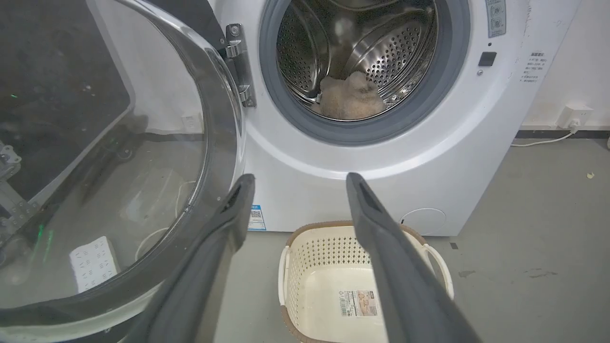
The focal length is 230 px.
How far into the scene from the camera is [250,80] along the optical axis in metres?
0.417

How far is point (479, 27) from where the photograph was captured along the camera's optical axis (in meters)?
0.340

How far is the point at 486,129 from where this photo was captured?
41.8 cm

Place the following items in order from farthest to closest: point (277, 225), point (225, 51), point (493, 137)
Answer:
point (277, 225) → point (493, 137) → point (225, 51)

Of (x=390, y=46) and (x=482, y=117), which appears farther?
(x=390, y=46)

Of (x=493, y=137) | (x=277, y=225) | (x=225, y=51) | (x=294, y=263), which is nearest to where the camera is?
(x=225, y=51)

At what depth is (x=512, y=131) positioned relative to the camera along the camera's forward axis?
41.5cm

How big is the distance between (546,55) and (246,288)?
73.9cm

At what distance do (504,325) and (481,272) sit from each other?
0.397 feet

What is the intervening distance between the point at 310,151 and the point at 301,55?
385mm

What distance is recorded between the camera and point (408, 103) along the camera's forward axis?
46.0 cm

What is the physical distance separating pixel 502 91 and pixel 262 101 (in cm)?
41.6

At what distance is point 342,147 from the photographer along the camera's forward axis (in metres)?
0.492

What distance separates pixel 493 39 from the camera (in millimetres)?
346

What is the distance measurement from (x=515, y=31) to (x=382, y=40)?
379 millimetres

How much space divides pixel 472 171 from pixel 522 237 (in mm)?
360

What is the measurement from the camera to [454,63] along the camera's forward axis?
37.3cm

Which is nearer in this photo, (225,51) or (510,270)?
(225,51)

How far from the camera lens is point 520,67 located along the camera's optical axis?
35.0 centimetres

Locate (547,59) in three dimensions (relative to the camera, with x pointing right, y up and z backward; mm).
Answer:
(378, 165, -337)

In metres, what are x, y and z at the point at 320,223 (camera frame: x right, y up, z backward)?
(0.038, -0.130, -0.527)

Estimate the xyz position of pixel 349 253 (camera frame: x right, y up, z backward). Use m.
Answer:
(0.113, -0.219, -0.579)

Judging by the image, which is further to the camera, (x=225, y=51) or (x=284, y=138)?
(x=284, y=138)
